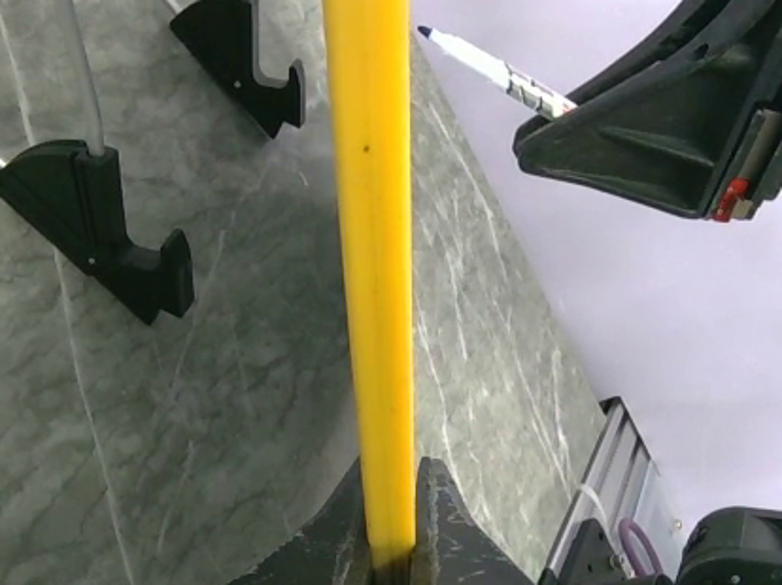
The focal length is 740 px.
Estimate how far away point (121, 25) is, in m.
0.322
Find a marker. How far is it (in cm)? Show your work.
Position in the image: (522, 87)
Opposite edges: (420, 26), (565, 113)
Apparent span = sqrt((565 - 420)^2 + (113 - 26)^2) = 169 px
Physical span: about 6.7 cm
Depth = focal length * physical span / apparent span = 740 * 6.7 / 169 = 29.3 cm
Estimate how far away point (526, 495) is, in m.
0.492
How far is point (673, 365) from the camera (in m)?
0.680
